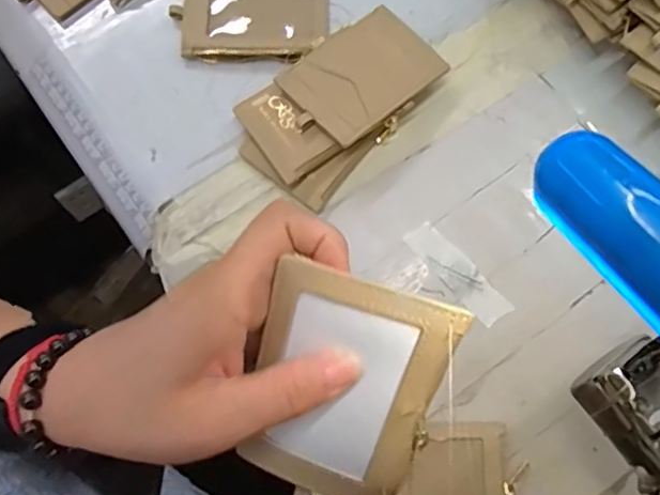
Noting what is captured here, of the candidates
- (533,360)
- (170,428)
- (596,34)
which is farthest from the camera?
(596,34)

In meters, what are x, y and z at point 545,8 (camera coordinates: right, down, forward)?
(0.173, -0.192, 0.498)

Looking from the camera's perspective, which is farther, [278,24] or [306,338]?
[278,24]

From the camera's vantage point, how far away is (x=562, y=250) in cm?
43.3

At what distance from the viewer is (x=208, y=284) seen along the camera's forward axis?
0.229m

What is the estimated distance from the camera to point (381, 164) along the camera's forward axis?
1.502 feet

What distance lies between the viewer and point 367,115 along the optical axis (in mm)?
433

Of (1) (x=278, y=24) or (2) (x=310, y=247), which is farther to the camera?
(1) (x=278, y=24)

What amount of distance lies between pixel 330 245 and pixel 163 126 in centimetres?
27.3

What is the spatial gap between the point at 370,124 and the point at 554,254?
0.159 meters

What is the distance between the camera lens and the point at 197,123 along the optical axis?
1.511 feet

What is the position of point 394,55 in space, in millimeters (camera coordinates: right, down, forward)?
(47, -142, 458)

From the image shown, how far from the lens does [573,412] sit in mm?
408

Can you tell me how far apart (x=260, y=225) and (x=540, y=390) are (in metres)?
0.268

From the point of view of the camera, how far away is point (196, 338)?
22.3 cm

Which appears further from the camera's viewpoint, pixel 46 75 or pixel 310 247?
pixel 46 75

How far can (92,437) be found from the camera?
0.238m

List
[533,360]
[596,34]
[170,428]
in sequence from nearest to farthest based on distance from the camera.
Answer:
[170,428] → [533,360] → [596,34]

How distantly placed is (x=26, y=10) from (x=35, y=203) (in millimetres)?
365

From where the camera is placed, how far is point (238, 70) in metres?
0.473

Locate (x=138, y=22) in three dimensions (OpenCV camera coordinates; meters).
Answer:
(-0.148, -0.174, 0.483)

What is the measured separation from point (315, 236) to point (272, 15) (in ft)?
1.000

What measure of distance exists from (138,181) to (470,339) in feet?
0.866
